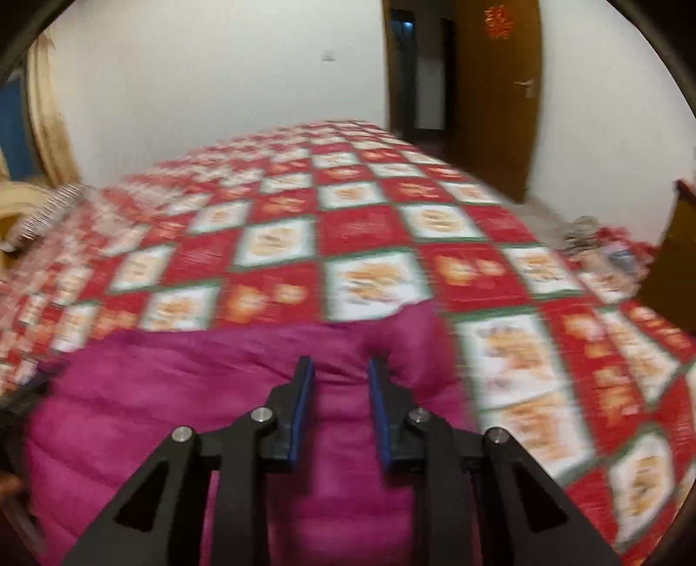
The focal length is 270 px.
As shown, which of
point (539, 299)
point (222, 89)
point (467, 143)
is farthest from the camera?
point (467, 143)

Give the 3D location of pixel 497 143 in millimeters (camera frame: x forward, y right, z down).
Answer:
(1579, 1236, -1210)

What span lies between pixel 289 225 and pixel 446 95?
13.090 ft

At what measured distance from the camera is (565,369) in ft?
0.463

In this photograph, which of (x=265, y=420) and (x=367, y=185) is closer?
(x=265, y=420)

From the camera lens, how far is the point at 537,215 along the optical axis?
57.88 inches

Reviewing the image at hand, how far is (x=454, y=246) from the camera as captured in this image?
0.823 feet

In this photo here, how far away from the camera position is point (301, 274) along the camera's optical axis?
0.234 meters

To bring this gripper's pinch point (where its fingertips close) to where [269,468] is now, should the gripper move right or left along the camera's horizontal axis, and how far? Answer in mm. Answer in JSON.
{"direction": "left", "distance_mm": 21}

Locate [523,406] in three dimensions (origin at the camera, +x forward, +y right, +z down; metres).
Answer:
(0.129, 0.115, 0.069)

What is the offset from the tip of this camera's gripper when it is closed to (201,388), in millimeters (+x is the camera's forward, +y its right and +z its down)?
(7, -84, 17)

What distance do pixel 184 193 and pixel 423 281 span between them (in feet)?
1.575

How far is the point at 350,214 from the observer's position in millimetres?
306

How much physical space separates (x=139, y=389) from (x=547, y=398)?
0.267 metres

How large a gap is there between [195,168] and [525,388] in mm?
795

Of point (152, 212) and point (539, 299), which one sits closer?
point (539, 299)

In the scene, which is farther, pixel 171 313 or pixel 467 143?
pixel 467 143

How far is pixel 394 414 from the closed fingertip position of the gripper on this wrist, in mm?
53

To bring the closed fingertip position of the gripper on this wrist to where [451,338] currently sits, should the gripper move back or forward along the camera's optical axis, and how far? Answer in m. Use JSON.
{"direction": "forward", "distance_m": 0.044}

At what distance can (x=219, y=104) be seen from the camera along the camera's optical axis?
1357 millimetres

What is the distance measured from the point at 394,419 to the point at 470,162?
8.391 ft

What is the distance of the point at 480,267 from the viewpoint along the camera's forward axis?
0.226m

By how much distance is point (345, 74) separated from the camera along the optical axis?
4.669 ft

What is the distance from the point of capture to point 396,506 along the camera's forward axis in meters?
0.084

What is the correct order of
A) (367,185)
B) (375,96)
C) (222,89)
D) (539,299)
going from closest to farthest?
1. (539,299)
2. (367,185)
3. (222,89)
4. (375,96)

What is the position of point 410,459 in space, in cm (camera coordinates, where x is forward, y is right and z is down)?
(6.2, 1.9, 4.5)

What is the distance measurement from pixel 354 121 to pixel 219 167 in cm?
58.2
